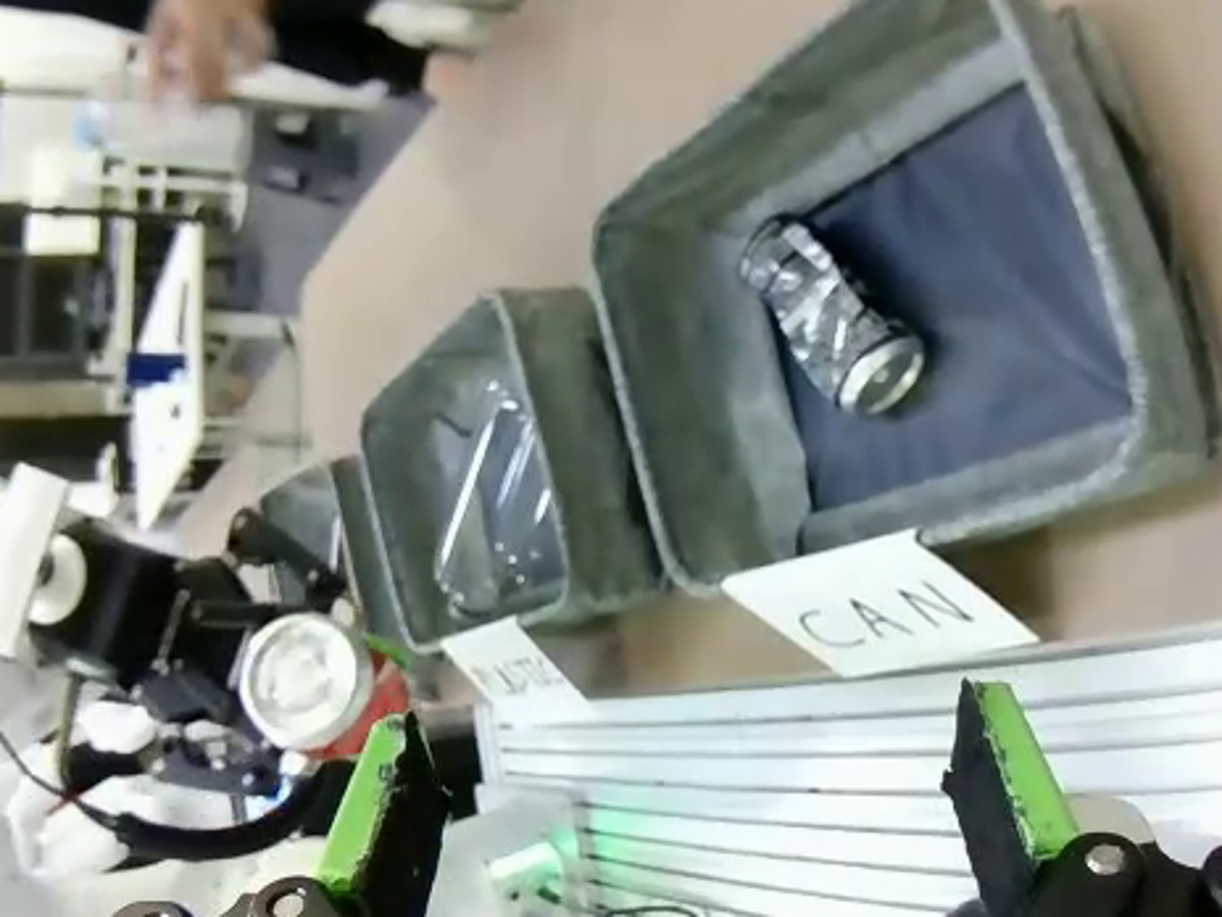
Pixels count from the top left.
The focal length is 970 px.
In the real world, how wide is the patterned can? No need to be exact. ~5cm
The basket vs the patterned can, which is nearer the lens? the basket
